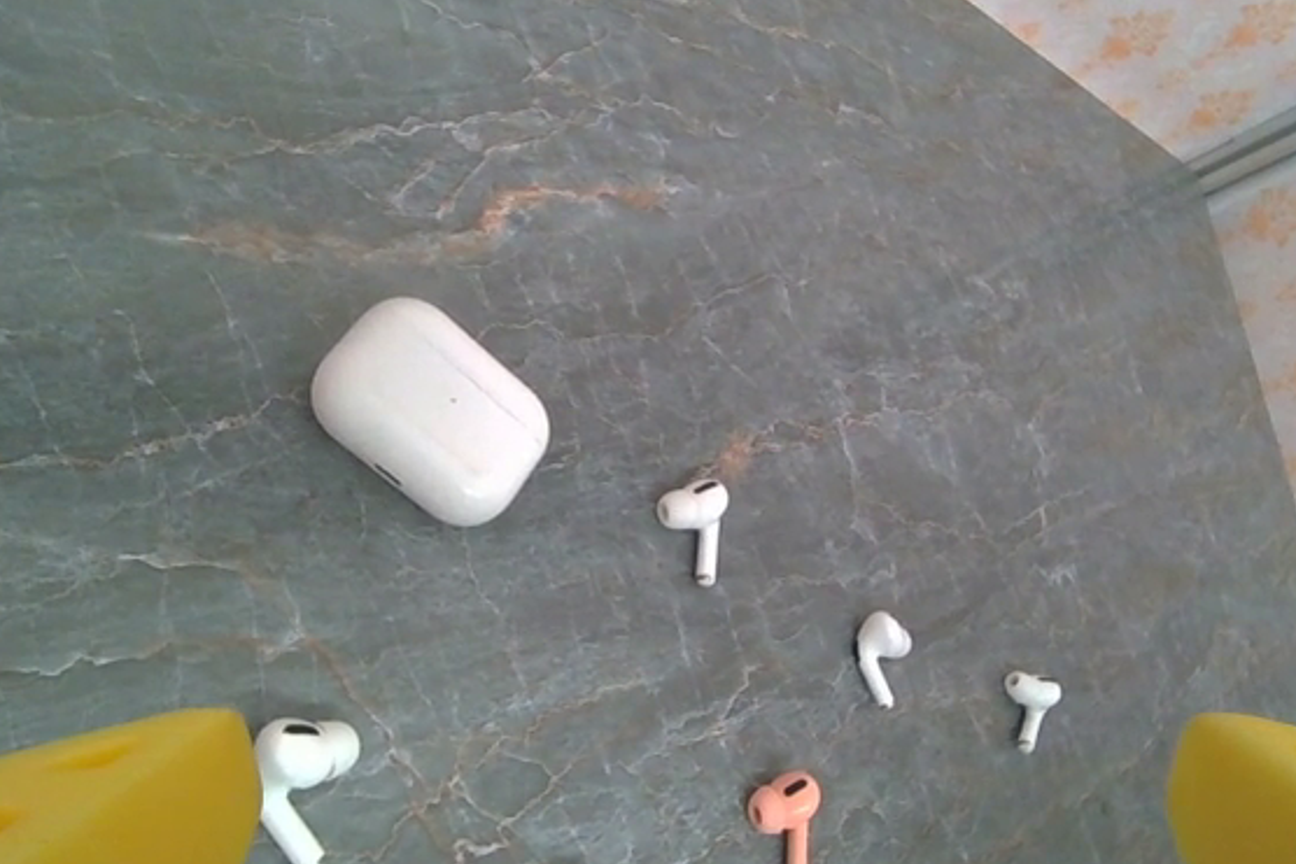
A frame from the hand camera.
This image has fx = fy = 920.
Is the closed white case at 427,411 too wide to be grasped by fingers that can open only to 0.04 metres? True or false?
true
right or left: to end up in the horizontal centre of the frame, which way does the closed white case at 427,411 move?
right
